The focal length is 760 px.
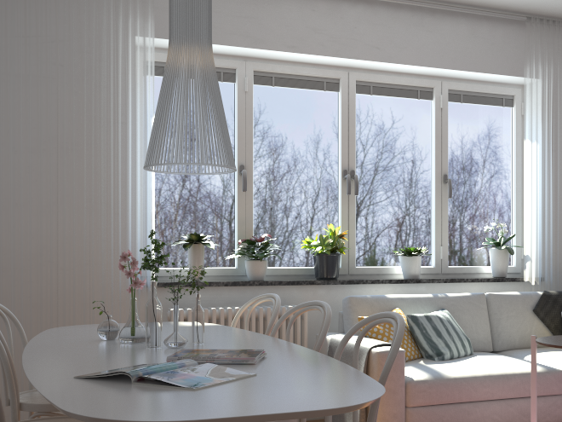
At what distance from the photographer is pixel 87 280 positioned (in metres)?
4.53

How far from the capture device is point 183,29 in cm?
242

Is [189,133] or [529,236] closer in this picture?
[189,133]

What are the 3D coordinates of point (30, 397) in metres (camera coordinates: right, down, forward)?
(-1.03, 0.77, 3.17)

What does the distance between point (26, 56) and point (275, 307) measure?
7.39ft

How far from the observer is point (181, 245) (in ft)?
16.6

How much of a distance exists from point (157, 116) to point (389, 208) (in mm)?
3353

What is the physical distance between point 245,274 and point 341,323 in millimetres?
747

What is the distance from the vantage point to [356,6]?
5.26 metres

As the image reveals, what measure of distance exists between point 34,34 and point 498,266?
11.5 feet

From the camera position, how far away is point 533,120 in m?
5.55

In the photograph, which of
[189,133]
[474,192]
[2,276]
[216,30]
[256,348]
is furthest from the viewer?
[474,192]

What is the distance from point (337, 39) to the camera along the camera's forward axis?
205 inches

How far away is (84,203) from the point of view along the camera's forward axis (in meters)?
4.57

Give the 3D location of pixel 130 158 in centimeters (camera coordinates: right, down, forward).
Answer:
(-90, -31, 465)

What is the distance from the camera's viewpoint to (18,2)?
4517mm

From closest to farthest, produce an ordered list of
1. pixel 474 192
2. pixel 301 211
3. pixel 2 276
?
pixel 2 276 < pixel 301 211 < pixel 474 192

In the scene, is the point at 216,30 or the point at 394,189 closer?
the point at 216,30

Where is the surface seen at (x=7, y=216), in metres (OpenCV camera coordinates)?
(-1.55, 0.04, 4.43)

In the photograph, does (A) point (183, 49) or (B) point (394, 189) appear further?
(B) point (394, 189)

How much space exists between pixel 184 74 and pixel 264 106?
2917 mm

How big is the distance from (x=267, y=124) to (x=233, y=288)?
1.18 m

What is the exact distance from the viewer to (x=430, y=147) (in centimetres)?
566
